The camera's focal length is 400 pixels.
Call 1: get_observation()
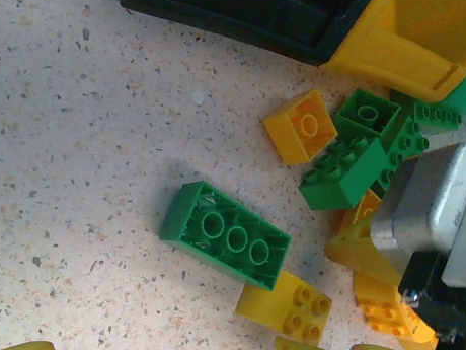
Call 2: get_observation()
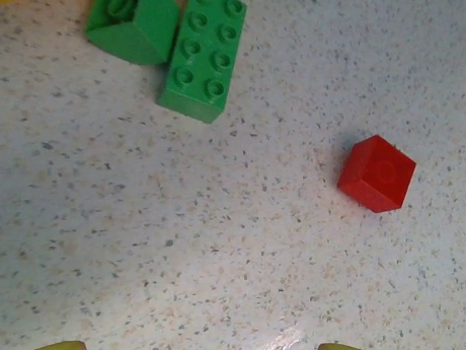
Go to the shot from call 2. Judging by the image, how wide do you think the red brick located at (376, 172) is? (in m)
0.038
